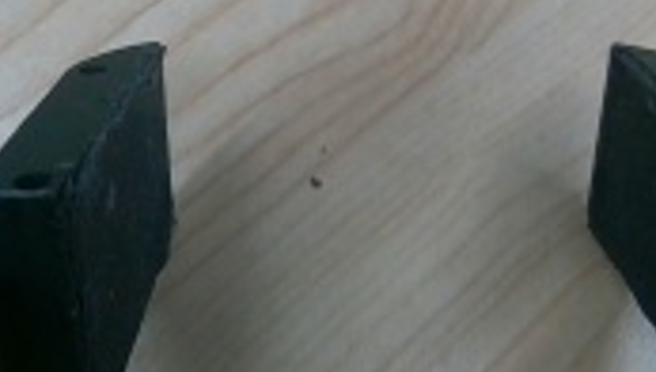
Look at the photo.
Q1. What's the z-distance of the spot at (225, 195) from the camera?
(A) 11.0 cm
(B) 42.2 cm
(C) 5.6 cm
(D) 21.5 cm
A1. A

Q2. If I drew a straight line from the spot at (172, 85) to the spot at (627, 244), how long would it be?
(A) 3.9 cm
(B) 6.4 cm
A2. B

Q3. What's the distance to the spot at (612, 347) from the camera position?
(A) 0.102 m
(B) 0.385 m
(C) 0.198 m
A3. A

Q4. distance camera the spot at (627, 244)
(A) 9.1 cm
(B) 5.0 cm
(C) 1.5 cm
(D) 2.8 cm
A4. A

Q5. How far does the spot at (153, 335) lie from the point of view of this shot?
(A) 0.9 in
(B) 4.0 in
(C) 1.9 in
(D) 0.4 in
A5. B

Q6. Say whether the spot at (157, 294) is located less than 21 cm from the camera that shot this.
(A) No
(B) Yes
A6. B

